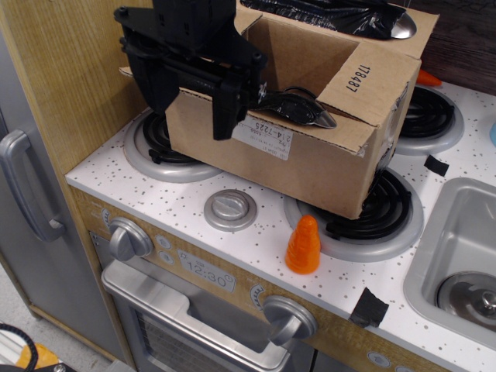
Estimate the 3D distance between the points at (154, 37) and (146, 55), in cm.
2.1
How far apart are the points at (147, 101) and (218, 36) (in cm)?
7.7
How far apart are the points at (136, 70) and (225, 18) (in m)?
0.068
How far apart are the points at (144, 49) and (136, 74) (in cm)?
1.8
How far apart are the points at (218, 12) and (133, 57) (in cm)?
6.3
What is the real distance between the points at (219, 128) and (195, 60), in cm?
4.5
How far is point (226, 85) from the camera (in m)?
0.275
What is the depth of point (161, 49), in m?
0.297
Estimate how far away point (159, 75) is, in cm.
31.5
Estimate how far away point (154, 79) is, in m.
0.312
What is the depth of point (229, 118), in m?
0.291
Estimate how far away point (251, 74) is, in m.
0.269
